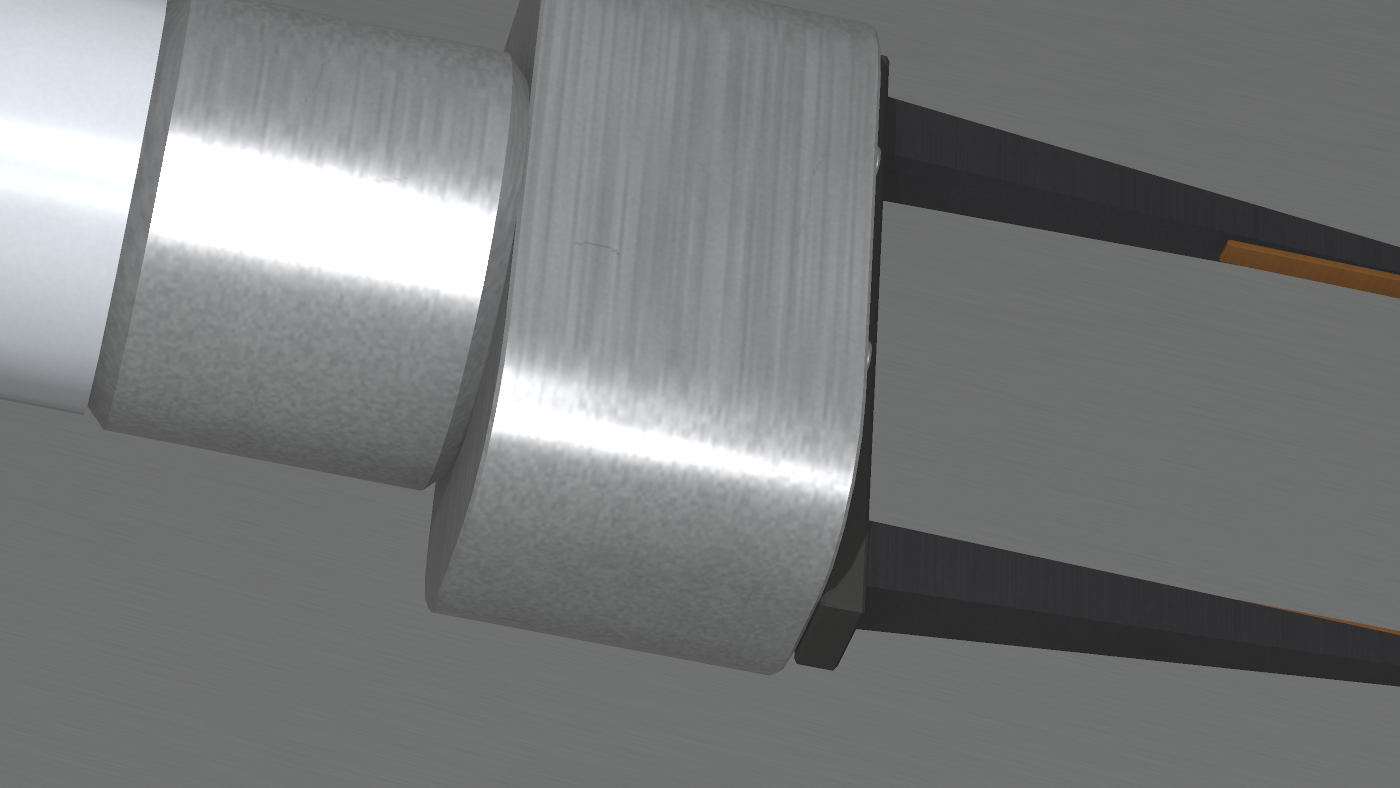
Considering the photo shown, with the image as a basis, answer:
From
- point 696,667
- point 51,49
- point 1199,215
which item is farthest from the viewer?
point 696,667

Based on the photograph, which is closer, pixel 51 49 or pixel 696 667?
pixel 51 49

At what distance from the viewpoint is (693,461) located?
556mm

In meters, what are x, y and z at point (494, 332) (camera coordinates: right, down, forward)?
(-0.027, -0.008, 0.567)

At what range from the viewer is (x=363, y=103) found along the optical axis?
22.28 inches

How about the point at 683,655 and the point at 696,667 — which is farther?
the point at 696,667

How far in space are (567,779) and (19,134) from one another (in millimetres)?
1341

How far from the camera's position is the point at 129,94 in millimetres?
560

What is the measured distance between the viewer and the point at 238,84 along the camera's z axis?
563mm

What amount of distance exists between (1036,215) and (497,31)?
1.604 meters

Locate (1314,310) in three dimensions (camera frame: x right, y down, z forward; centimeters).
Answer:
(29.8, -4.0, 209.6)

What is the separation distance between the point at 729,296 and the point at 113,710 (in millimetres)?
1365

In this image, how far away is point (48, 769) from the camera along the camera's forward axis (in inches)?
73.82

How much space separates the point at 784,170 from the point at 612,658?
1.356 m

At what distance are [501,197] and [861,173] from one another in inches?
2.05

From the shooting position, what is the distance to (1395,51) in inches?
87.72

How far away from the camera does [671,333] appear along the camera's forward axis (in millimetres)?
561

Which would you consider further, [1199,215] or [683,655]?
[1199,215]

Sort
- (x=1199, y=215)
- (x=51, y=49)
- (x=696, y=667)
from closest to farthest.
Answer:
(x=51, y=49) < (x=1199, y=215) < (x=696, y=667)

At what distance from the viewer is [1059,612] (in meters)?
0.579

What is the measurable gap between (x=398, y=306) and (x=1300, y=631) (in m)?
0.131

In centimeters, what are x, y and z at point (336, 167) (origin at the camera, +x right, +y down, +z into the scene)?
(-4.7, -2.9, 56.1)

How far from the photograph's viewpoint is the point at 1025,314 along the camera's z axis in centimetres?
208.7
